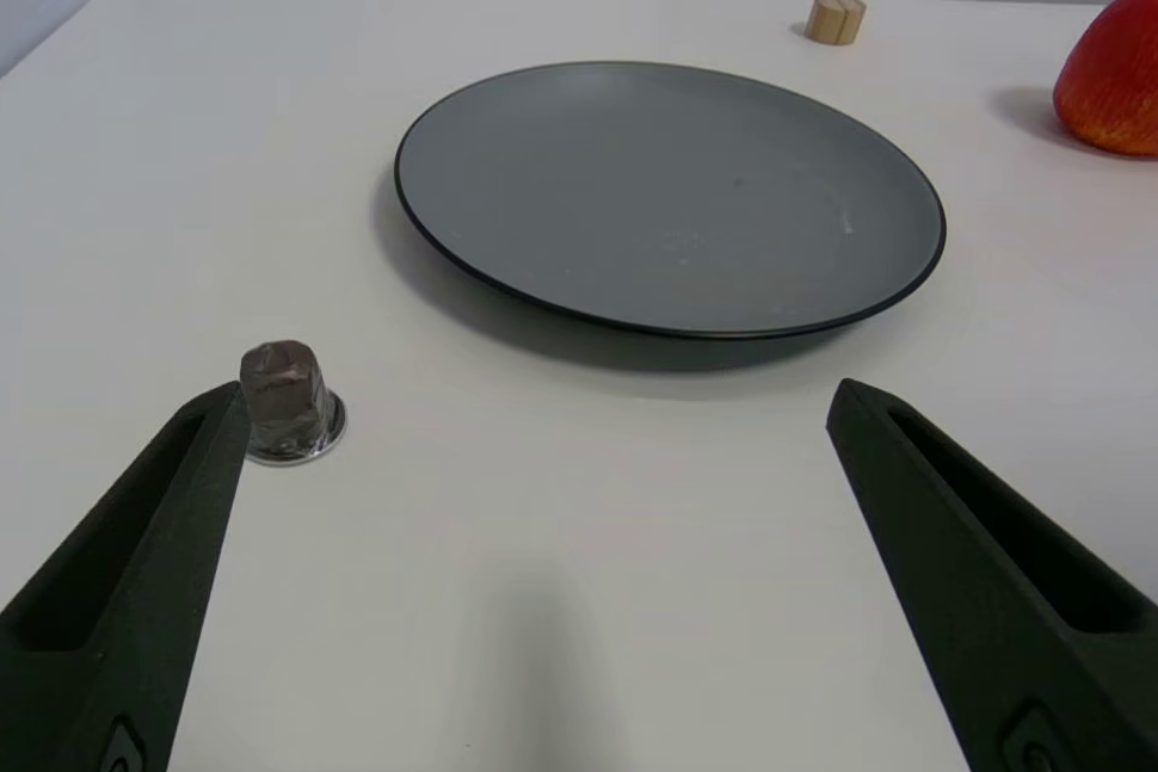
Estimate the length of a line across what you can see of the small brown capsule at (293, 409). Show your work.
True size ~ 3.8 cm
Edges: (285, 340), (300, 464)
Apparent size = sqrt((300 - 285)**2 + (464 - 340)**2) = 125 px
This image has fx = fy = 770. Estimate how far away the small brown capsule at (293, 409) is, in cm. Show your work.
Distance = focal length * true size / apparent size = 770 * 3.8 / 125 = 23.4 cm
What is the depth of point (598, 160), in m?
0.359
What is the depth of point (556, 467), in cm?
23.8
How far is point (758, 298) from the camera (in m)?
0.291
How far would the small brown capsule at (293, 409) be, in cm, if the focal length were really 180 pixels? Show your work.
Distance = focal length * true size / apparent size = 180 * 3.8 / 125 = 5.5 cm
